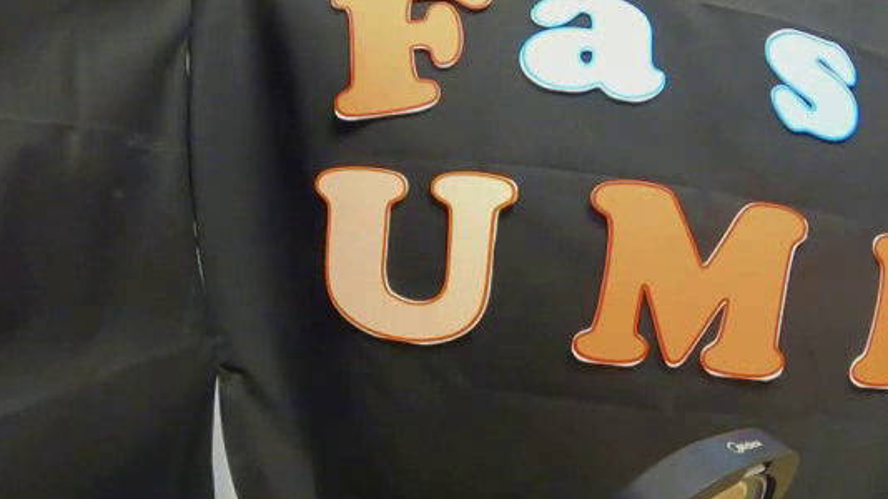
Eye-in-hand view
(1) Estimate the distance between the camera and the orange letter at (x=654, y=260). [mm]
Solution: Maybe 733 mm.
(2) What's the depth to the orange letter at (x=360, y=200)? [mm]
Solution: 869 mm, roughly.
